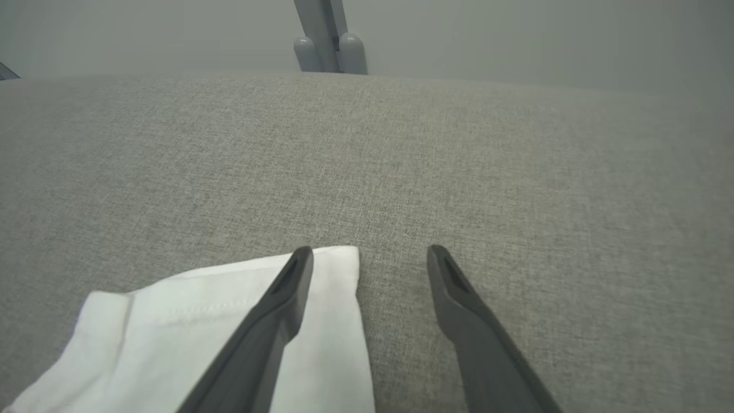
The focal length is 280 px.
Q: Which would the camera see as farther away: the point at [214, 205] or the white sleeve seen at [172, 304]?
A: The point at [214, 205]
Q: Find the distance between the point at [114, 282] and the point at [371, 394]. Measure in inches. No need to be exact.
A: Roughly 5 in
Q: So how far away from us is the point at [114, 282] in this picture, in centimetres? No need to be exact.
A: Roughly 12 cm
